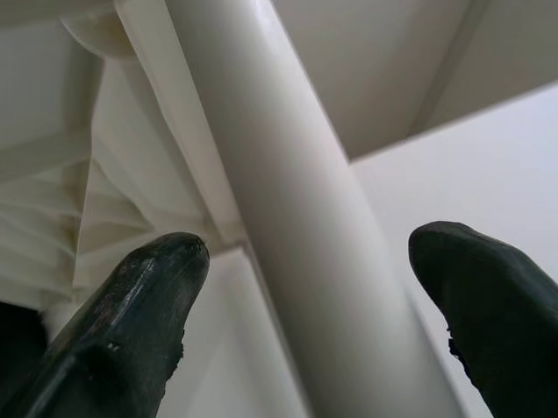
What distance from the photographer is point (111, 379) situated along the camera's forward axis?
0.193ft

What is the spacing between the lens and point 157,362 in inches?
2.71

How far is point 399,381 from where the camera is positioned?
0.235ft

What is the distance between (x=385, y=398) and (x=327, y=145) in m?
0.058

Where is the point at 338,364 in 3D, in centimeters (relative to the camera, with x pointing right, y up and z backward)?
(1.3, -3.3, -7.6)

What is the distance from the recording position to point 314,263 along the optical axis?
0.081 metres

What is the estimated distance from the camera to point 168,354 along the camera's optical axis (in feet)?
0.241

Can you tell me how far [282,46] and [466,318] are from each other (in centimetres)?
8.6

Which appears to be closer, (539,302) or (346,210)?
(539,302)

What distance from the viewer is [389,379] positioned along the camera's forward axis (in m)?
0.073

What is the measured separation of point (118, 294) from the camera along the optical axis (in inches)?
2.49

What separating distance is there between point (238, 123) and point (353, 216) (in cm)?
4.1

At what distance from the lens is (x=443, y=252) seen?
87 millimetres

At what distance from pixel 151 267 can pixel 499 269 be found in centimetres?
6.9

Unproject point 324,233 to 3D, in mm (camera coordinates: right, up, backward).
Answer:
(10, -6, -82)

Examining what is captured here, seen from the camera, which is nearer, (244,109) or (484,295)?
(484,295)

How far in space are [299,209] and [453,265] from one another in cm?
3.9

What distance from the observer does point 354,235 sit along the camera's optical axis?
81 millimetres

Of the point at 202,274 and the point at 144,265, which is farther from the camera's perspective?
the point at 202,274

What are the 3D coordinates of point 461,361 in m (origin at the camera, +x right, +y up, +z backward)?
(0.042, -0.035, -0.081)

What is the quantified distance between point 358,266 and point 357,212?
1.3 cm
